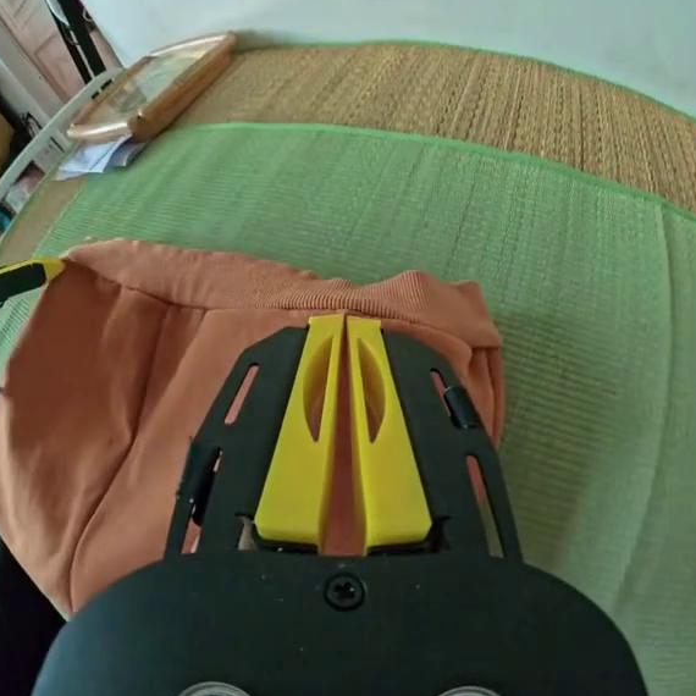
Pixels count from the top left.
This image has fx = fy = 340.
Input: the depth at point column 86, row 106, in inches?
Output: 23.9
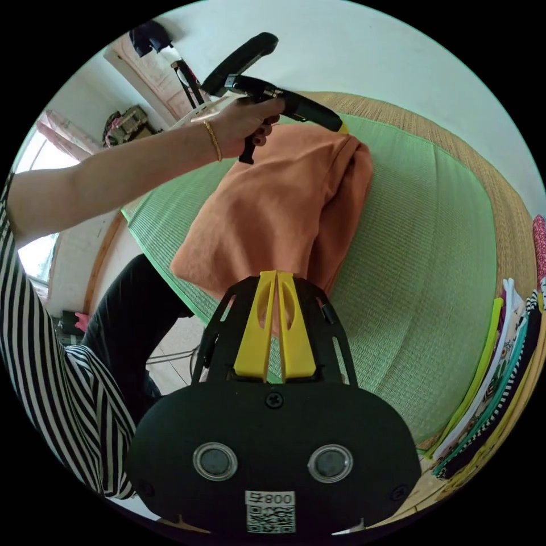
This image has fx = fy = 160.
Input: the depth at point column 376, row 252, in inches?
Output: 9.5
